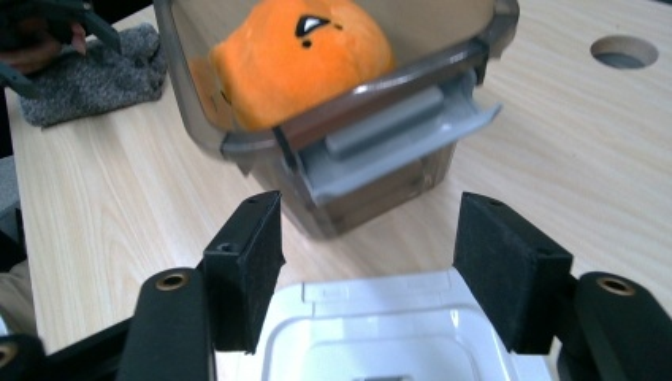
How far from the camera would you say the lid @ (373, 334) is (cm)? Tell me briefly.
Measured from the camera, the lid @ (373, 334) is 21.0 centimeters away.
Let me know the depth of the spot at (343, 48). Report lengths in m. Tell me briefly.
From where the picture was taken, the spot at (343, 48) is about 0.211 meters away.
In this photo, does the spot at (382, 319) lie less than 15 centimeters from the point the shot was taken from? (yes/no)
No
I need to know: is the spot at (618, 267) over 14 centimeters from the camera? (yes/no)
Yes
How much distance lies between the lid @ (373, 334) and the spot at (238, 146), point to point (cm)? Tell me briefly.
The segment joining the lid @ (373, 334) and the spot at (238, 146) has a length of 14.2 centimeters.
